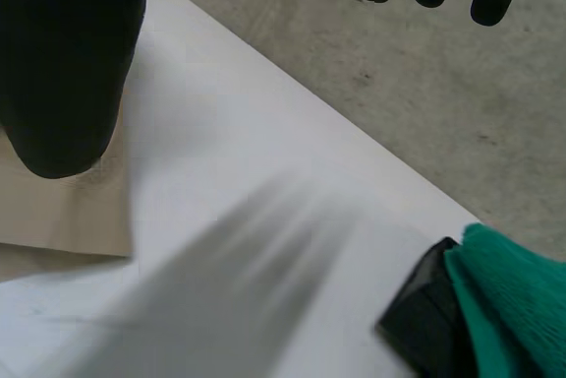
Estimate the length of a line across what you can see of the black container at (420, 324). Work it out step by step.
Physical size ≈ 5.8 cm
Edge pixels: (380, 319), (460, 307)
Size in the image = sqrt((460 - 380)^2 + (319 - 307)^2) = 81 px
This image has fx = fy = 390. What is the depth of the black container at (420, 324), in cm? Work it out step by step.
Distance from the camera = focal length * physical size / size in the image = 390 * 5.8 / 81 = 27.9 cm
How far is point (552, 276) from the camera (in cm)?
24.2
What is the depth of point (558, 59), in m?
0.522
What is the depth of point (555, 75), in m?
0.528
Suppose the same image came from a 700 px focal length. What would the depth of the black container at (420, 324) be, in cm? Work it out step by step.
Distance from the camera = focal length * physical size / size in the image = 700 * 5.8 / 81 = 50.1 cm
